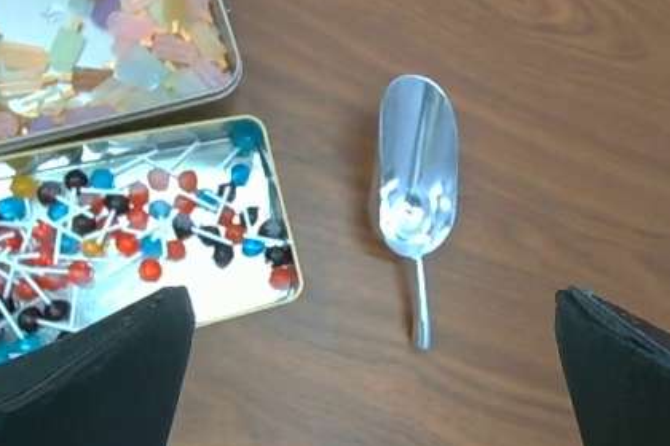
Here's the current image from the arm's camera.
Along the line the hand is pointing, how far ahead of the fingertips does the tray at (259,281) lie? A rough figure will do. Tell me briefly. 0.15 metres more.
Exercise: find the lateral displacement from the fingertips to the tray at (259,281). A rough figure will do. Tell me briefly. About 0.08 metres left, I think.
